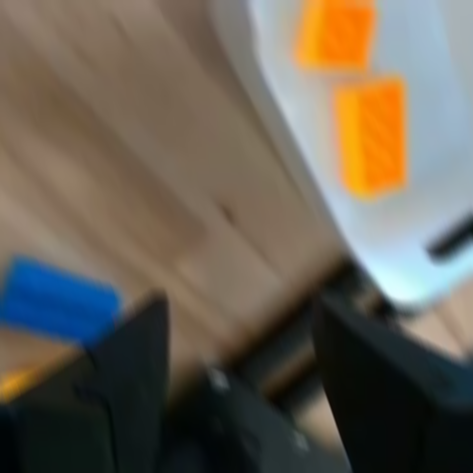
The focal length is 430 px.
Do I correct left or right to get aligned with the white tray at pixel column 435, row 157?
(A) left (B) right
B
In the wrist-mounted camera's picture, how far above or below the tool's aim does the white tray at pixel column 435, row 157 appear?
4 millimeters up
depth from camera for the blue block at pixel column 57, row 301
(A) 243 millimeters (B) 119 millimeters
A
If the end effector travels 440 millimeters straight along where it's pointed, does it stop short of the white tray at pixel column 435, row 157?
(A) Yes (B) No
B
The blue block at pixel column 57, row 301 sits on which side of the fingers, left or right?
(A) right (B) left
B
